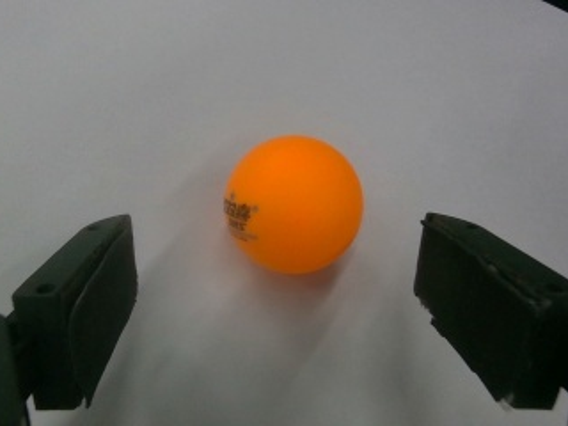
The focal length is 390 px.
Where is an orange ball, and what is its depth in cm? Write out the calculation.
Location: (293, 190)
Edges: (245, 252), (342, 155)
Apparent span = √((342 - 245)² + (252 - 155)²) = 137 px
Actual span ≈ 3.7 cm
Depth = focal length · actual span / apparent span = 390 · 3.7 / 137 = 10.5 cm
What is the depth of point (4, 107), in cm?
13.9
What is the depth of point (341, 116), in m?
0.165
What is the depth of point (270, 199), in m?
0.097
